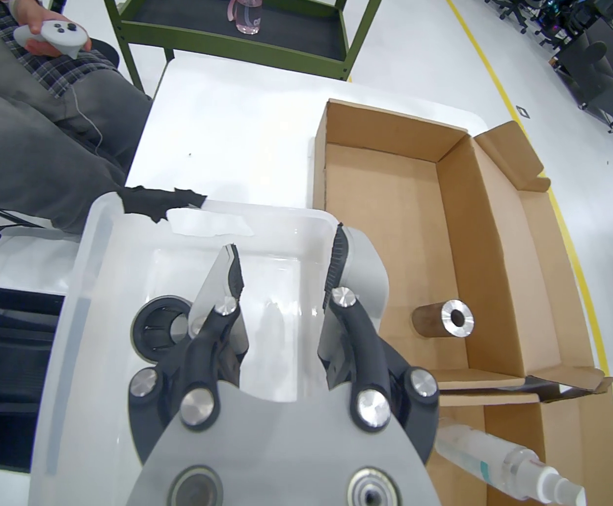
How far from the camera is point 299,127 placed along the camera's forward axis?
35.5cm

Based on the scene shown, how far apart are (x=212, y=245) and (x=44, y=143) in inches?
13.78

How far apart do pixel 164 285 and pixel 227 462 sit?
242 millimetres

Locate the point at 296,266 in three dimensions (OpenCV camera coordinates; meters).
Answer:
(-0.014, 0.017, 0.284)

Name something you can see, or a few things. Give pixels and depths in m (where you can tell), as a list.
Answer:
- green metal rack [264, 51]: 0.601 m
- clear pink bottle [247, 12]

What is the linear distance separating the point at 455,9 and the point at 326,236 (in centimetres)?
344.2

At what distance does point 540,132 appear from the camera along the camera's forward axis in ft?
5.505

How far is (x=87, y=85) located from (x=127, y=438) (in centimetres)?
53.8

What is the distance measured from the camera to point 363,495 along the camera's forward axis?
0.046 metres

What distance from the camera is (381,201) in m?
0.337

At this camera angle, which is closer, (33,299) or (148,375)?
(148,375)

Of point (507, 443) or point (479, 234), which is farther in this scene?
point (479, 234)

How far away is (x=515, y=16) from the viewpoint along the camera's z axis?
2594 mm

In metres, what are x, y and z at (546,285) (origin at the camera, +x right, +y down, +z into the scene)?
(0.395, 0.055, 0.376)

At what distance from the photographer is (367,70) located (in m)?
1.403

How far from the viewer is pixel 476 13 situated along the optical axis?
225.0 cm

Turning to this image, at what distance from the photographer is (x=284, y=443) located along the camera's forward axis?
0.052 metres

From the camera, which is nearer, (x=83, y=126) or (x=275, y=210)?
(x=275, y=210)
